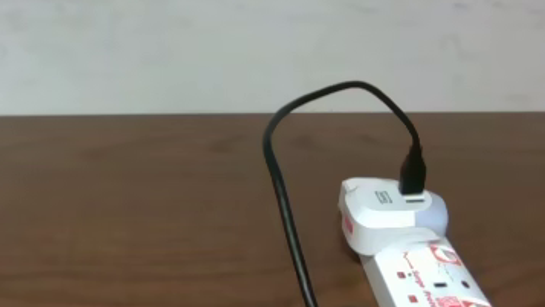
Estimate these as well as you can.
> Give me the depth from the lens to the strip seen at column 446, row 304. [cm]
30.0 centimetres.
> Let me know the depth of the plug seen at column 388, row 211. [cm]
34.5 centimetres.
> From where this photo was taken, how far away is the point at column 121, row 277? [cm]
34.7 centimetres.
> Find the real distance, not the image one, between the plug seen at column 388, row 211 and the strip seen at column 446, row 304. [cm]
7.3 centimetres.
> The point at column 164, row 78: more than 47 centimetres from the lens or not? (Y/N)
Y.
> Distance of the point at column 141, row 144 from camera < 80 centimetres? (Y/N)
Y.
